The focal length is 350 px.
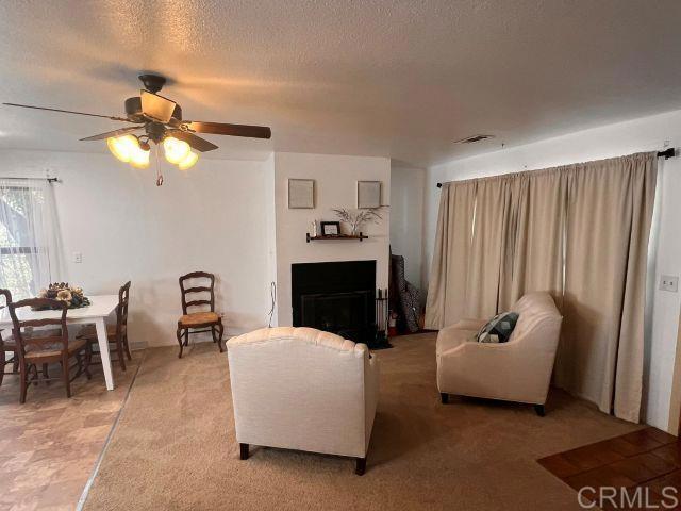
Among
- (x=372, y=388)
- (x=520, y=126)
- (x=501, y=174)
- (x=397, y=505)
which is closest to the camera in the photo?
(x=397, y=505)

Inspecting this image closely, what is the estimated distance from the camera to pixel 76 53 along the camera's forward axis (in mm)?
1729

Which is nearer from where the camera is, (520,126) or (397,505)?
(397,505)

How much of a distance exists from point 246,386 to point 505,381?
6.77ft

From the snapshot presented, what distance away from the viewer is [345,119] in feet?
9.33

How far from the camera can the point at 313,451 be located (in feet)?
7.52

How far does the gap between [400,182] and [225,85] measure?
3.73 m

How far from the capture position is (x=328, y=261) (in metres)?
4.46

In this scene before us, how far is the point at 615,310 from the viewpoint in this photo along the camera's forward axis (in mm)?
2832

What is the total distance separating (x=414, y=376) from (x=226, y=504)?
2.17 m

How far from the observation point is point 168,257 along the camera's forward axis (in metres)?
4.52

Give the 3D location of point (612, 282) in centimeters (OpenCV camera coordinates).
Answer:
(223, 22, 287)

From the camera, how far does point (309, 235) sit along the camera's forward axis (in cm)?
428

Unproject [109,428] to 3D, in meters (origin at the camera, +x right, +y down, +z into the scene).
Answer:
(-1.82, 1.36, 2.75)

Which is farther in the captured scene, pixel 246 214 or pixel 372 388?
pixel 246 214

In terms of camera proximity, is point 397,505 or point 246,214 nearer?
point 397,505

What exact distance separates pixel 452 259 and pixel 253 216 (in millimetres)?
2761

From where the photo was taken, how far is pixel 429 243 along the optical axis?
18.1 ft

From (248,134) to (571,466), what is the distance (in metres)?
2.96

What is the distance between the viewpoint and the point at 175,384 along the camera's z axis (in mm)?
3473

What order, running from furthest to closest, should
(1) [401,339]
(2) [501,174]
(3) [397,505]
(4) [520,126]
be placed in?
1. (1) [401,339]
2. (2) [501,174]
3. (4) [520,126]
4. (3) [397,505]

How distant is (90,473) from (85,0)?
263cm

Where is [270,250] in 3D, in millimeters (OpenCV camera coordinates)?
(-920, -63, 4621)
